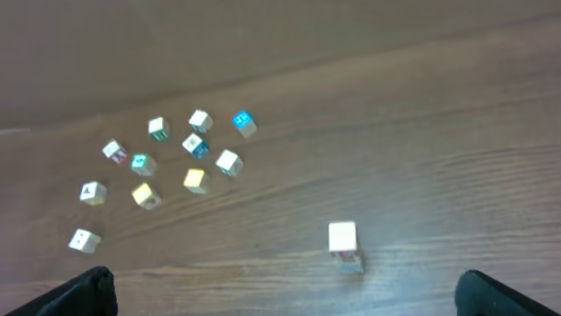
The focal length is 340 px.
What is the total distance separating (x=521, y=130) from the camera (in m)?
0.491

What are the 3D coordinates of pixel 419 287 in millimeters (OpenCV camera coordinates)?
(177, 165, 425)

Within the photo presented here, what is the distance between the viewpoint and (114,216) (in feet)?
2.067

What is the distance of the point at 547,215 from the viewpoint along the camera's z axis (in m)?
0.423

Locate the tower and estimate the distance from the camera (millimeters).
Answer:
(344,247), 362 millimeters

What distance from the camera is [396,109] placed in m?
0.574

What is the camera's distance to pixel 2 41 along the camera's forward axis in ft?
2.199

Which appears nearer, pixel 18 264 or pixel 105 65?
pixel 18 264

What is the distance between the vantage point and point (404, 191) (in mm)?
496

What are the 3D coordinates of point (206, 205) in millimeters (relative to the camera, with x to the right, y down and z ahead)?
(-124, 81, 583)

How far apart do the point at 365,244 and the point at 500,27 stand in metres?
0.471

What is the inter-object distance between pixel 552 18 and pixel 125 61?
80.1 centimetres

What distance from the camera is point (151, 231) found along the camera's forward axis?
0.590m

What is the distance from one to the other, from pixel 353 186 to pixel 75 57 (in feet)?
1.982

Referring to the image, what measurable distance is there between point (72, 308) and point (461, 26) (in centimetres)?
70.1

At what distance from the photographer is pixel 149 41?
65.5cm

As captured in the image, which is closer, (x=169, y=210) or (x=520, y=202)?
(x=520, y=202)

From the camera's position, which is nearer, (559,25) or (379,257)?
(379,257)
